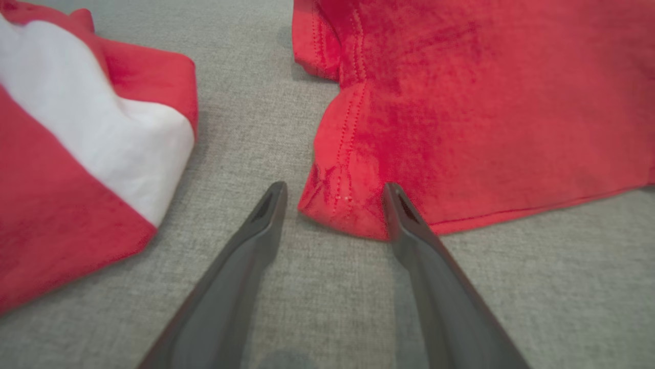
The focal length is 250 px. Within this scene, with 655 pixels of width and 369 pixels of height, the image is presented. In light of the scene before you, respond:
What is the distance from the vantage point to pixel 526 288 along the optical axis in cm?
8.8

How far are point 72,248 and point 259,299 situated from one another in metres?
0.056

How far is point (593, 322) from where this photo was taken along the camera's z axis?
0.083 metres

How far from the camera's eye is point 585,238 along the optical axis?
0.102 metres

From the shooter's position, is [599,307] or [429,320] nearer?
[429,320]

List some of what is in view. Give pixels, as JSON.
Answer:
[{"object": "garment", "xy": [486, 103]}]

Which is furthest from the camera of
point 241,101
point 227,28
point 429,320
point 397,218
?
point 227,28

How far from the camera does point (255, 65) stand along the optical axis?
0.509 feet

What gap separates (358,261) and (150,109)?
90 mm

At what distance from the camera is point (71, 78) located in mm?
81

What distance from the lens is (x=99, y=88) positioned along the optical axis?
81 millimetres

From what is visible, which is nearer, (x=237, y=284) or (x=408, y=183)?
(x=237, y=284)

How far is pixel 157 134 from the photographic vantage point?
0.274ft

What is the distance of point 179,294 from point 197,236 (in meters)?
0.019

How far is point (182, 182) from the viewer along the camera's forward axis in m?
0.100

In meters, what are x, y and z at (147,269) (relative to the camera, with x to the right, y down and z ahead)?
(-0.059, 0.031, 0.081)

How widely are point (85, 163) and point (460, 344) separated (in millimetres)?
111

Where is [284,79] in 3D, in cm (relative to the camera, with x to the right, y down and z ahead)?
(-2.5, -5.8, 14.8)
